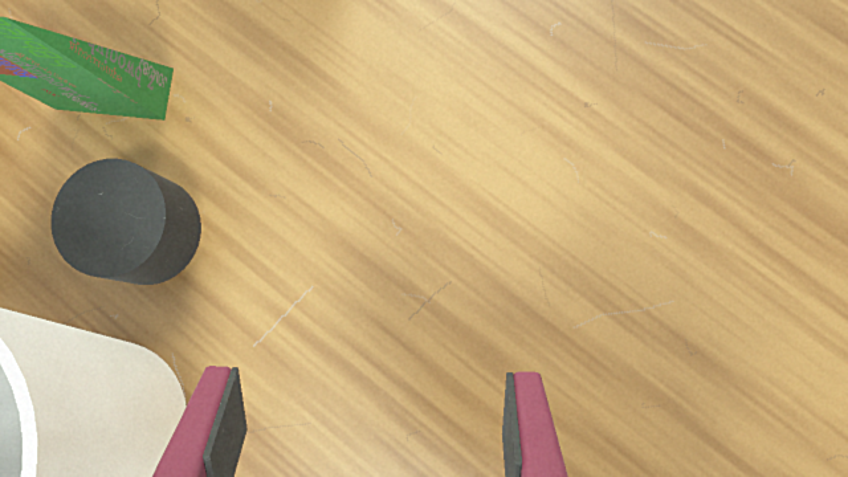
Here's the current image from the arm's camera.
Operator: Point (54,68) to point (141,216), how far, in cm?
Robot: 4.9
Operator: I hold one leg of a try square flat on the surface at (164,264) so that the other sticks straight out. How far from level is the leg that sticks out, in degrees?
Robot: 0
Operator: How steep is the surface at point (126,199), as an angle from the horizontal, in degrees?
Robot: 0
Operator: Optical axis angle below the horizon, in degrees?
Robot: 80
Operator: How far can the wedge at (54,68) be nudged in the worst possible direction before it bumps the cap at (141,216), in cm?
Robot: 2.0
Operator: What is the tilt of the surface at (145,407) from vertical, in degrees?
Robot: 6
